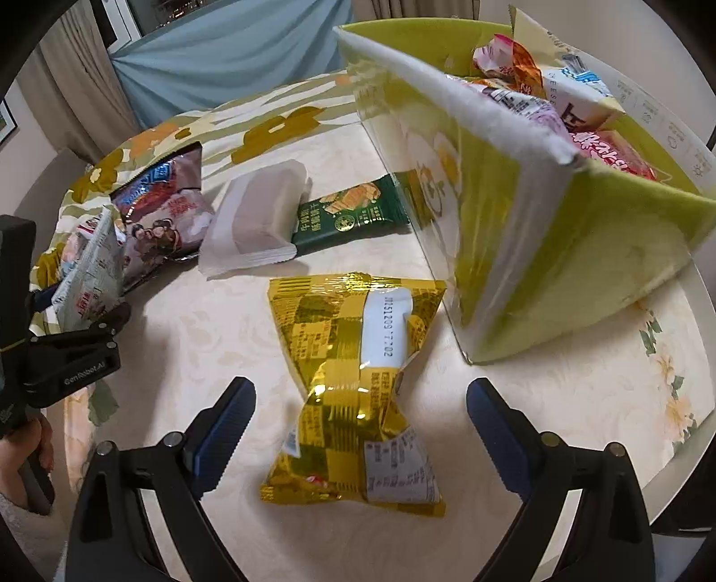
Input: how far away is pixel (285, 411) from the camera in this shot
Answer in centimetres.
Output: 13.8
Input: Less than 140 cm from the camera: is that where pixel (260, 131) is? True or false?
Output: true
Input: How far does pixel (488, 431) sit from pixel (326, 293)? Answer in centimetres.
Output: 9.0
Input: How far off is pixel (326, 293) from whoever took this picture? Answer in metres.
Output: 0.124
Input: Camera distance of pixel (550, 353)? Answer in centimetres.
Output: 13.1
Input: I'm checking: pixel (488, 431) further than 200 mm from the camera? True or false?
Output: false
